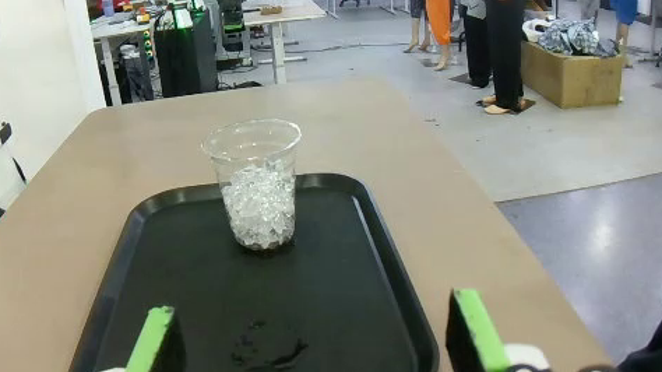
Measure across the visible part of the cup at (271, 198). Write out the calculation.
Physical span ~ 11.6 cm
Edges: (245, 122), (287, 241)
Span in the image = sqrt((287 - 245)**2 + (241 - 122)**2) = 126 px
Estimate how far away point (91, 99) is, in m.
2.009
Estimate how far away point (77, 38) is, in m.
1.898
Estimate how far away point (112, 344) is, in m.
0.363
